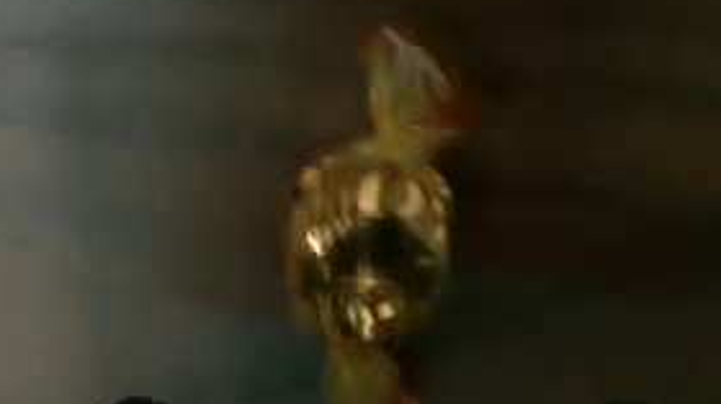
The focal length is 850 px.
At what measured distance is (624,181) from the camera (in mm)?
107

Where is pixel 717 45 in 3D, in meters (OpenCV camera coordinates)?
(0.044, -0.019, 0.101)

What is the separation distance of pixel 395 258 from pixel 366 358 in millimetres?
18

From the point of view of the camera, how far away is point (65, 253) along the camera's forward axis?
0.112 m

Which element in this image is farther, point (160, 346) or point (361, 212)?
point (160, 346)

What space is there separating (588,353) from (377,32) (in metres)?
0.054

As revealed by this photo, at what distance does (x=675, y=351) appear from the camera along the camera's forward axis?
0.117 meters

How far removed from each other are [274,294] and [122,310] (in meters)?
0.020

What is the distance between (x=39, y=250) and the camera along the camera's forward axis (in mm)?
112

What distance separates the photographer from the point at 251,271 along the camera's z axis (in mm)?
113

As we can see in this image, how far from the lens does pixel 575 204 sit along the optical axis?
0.356 ft

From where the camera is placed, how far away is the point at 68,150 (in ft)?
0.349

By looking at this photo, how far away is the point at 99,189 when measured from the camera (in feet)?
0.355

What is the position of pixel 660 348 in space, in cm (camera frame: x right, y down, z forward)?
(4.2, 2.0, 11.7)

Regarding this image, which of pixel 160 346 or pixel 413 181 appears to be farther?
pixel 160 346

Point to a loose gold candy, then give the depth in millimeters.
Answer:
(369, 258), 96 millimeters
